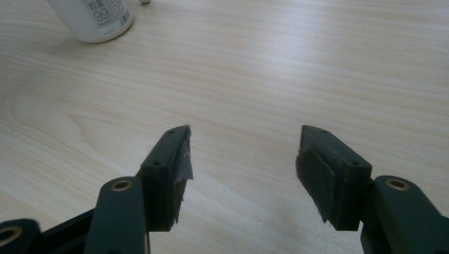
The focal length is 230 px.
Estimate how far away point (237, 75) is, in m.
0.201
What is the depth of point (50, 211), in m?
0.148
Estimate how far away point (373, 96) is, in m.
0.173
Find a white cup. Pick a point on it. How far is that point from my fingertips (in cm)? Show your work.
Where the fingertips would meet: at (242, 144), depth ~ 11.2 cm
White cup: at (97, 19), depth ~ 23.0 cm
Ahead = object depth - fingertip depth = 23.0 - 11.2 = 11.8 cm
Right of the fingertips ~ -13.6 cm
Down from the fingertips ~ -11.8 cm
Total distance = sqrt(ahead**2 + right**2 + down**2) = sqrt(11.8**2 + (-13.6)**2 + (-11.8)**2) = 21.5 cm
